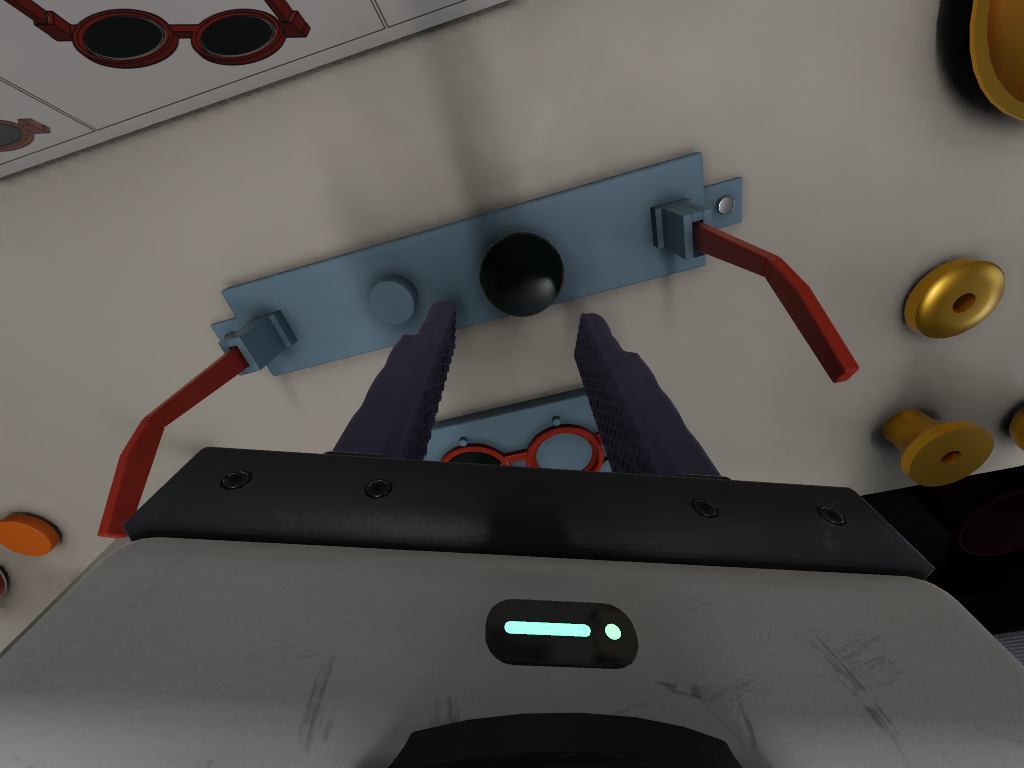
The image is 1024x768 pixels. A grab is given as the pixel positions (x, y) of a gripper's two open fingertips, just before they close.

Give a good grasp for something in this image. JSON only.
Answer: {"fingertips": [[904, 346], [991, 239]]}

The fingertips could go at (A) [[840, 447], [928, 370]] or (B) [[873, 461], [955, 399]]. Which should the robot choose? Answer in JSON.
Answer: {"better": "B", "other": "slips"}

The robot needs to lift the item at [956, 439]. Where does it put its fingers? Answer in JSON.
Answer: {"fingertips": [[869, 465], [960, 395]]}

